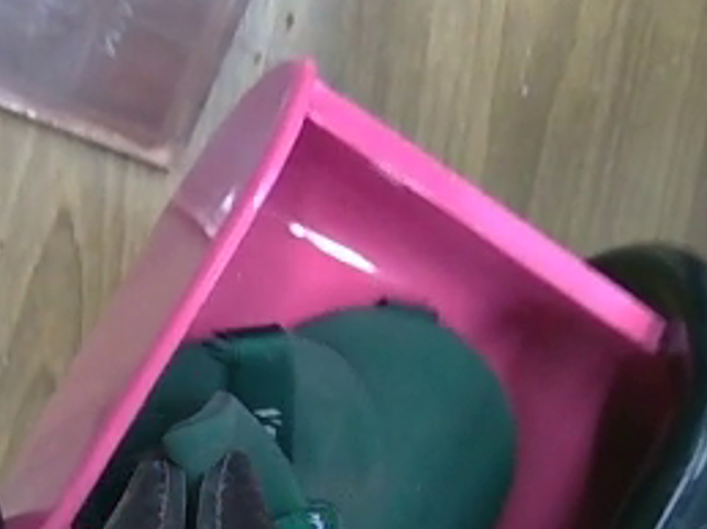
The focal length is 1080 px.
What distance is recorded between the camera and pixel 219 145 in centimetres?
16.2

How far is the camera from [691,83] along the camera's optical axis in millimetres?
355

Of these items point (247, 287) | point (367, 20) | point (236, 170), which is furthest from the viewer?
point (367, 20)

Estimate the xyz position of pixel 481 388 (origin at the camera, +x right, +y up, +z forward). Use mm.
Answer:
(22, -22, 187)

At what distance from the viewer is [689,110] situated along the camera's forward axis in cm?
35.5

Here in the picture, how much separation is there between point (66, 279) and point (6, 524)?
0.16 metres

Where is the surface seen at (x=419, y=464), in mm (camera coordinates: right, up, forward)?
(11, -33, 177)

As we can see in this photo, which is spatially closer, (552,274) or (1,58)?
(552,274)

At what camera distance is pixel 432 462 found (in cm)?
17.9

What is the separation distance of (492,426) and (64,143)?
161mm

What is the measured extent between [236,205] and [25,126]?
17.5cm

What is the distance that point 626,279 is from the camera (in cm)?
18.0

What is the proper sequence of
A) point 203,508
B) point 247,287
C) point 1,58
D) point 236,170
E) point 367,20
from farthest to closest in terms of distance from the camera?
1. point 367,20
2. point 1,58
3. point 247,287
4. point 236,170
5. point 203,508

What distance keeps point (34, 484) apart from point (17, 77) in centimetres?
15.8

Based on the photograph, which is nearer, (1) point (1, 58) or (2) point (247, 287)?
(2) point (247, 287)

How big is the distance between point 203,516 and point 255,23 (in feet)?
0.71

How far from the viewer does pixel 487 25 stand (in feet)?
1.08

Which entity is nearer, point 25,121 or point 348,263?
point 348,263

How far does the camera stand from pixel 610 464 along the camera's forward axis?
0.18 metres

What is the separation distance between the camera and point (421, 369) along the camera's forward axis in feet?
0.59

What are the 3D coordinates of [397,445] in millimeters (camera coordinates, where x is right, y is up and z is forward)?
(7, -30, 175)

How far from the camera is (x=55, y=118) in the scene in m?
0.28

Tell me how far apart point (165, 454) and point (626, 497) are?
6.5 cm
